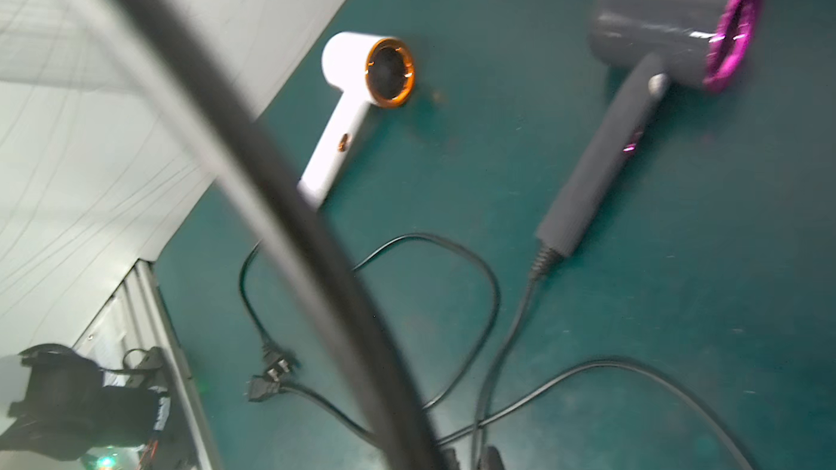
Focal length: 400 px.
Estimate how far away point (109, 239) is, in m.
0.659
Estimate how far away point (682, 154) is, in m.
0.338
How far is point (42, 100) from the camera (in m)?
0.538
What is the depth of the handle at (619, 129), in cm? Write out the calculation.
Actual span ≈ 17.0 cm
Endpoints: (550, 248), (661, 59)
Apparent span = sqrt((661 - 550)^2 + (248 - 59)^2) = 219 px
Depth = focal length * actual span / apparent span = 400 * 17.0 / 219 = 31.1 cm
